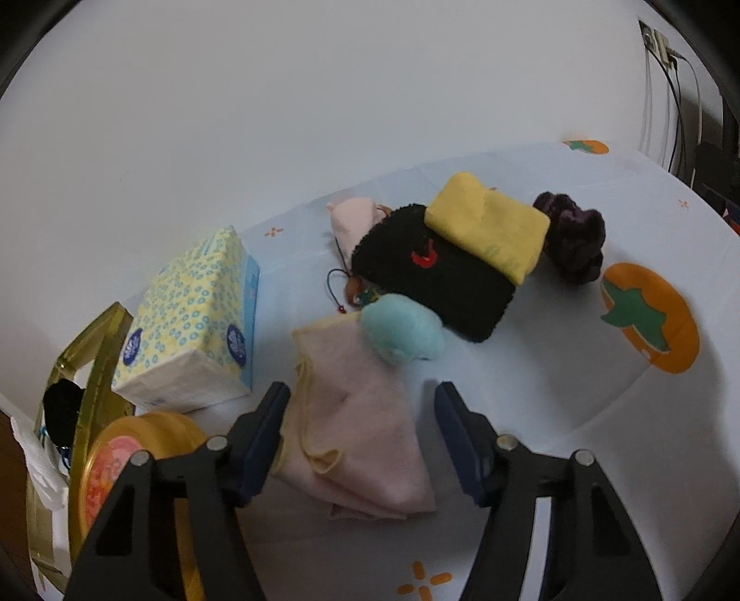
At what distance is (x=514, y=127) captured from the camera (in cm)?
29.1

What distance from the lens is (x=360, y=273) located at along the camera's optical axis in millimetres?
176

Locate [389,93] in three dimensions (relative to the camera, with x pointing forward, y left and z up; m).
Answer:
(0.248, -0.028, 0.253)

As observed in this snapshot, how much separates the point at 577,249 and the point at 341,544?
185 millimetres

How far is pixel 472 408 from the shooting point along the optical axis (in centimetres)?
11.5

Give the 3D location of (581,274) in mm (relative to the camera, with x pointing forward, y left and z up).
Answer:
(127, -124, 24)

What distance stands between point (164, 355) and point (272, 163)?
0.836ft

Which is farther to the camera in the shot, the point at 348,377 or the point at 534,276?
the point at 534,276

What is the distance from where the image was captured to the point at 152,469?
57mm

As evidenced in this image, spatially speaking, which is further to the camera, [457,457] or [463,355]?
[463,355]

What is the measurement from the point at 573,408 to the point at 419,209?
14.8 centimetres

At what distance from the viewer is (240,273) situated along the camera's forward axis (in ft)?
0.65

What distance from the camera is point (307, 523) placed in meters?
0.10

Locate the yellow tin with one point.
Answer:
(116, 466)

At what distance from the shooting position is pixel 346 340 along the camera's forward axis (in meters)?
0.13

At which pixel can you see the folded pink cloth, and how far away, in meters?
[356,417], 0.105 meters

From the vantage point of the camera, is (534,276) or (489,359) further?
(534,276)

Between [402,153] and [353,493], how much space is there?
34.9cm

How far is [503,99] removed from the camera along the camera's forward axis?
0.848ft
